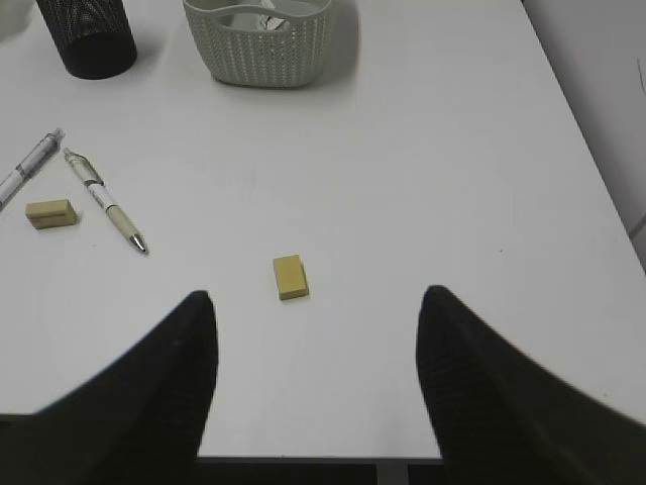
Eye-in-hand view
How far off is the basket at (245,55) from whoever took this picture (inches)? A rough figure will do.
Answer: 19 inches
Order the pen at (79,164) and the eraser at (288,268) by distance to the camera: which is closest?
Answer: the eraser
